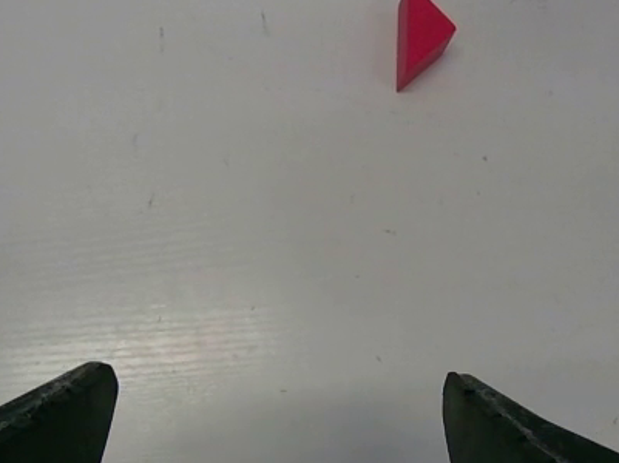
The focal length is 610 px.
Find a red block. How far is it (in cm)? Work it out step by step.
Pixel: (428, 30)
Endpoints: (399, 36), (451, 37)
Size in pixels = √((451 - 399)² + (37 - 36)²) = 52 px
Actual size ≈ 3.0 cm
Depth = focal length · actual size / size in pixels = 610 · 3.0 / 52 = 35.2 cm
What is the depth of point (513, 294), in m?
0.367
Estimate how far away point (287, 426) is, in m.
0.348
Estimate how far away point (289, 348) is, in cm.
35.3
